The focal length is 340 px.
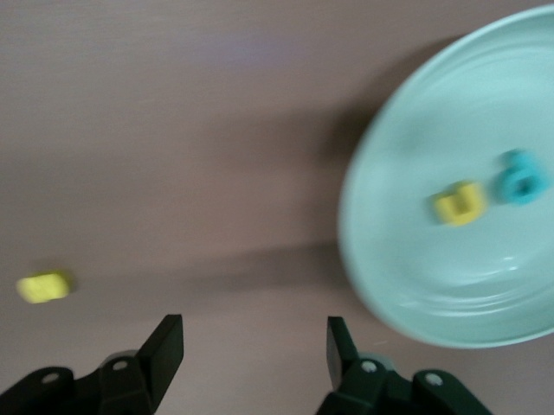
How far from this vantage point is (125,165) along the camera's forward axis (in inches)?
7.67

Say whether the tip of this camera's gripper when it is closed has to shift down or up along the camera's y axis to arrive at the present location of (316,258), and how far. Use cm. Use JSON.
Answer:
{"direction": "up", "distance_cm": 2.7}

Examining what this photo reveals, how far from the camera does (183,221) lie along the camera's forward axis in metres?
0.209

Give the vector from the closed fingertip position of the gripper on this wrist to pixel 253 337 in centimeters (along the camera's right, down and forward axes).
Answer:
(-0.8, 3.5, 8.1)

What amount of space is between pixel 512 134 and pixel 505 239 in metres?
0.068

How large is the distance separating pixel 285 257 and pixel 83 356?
0.171 meters

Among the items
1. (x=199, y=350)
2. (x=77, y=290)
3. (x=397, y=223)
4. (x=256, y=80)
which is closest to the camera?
(x=256, y=80)

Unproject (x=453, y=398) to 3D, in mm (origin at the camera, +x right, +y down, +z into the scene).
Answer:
(50, 54, 95)

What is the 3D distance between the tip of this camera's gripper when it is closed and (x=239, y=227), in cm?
6.9

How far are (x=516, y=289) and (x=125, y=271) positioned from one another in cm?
26.4

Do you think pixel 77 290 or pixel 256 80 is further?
pixel 77 290

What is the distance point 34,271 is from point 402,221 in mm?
240

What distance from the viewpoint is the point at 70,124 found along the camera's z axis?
18.5cm

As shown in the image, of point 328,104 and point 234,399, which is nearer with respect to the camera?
point 328,104

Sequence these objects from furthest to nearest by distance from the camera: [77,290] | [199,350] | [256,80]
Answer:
[199,350] → [77,290] → [256,80]

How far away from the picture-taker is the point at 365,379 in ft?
0.343

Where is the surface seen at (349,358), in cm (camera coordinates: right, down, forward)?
(2.5, 5.3, 11.8)

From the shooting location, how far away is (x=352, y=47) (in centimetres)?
17.5

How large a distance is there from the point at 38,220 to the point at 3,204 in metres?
0.021

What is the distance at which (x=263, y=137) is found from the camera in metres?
0.191

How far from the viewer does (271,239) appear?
8.47 inches

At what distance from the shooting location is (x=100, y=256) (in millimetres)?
216

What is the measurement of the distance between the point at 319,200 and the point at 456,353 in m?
0.171

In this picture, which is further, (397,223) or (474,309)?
(474,309)

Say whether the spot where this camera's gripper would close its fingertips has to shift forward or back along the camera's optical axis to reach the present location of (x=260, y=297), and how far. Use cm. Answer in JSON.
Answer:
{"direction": "forward", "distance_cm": 6.8}

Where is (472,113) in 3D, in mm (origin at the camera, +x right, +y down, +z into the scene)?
(106, -52, 182)

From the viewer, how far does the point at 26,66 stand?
0.174 meters
